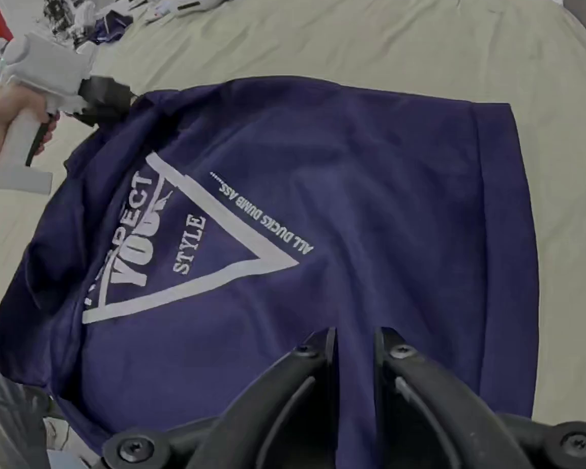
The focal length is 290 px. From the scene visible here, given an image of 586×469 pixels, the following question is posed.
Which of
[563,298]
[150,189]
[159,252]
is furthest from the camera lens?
[150,189]

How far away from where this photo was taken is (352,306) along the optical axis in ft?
0.66

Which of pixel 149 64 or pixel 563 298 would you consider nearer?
pixel 563 298

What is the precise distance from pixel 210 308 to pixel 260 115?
19.5 centimetres

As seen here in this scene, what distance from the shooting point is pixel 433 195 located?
217 mm

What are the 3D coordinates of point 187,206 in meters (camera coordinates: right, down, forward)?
(-0.106, -0.026, 0.282)

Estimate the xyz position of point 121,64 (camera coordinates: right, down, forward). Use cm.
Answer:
(-43.3, -37.7, 54.2)

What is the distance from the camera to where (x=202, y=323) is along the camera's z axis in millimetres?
229

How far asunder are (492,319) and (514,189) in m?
0.12

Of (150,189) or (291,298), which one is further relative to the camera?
(150,189)

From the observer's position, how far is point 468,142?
22.9 centimetres

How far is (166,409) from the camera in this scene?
203 millimetres

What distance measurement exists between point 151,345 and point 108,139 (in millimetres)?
265

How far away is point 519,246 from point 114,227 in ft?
1.32

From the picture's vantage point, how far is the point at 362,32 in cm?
37.1

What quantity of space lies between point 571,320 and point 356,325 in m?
0.17

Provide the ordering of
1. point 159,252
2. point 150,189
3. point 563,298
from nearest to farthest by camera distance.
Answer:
point 563,298 < point 159,252 < point 150,189

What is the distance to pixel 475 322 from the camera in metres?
0.17

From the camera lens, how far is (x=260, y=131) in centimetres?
28.5

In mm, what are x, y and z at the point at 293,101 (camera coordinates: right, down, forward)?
(-4, -136, 280)

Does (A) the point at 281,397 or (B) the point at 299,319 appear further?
(B) the point at 299,319

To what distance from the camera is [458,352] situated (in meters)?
0.17

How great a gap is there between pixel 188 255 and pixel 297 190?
0.12m
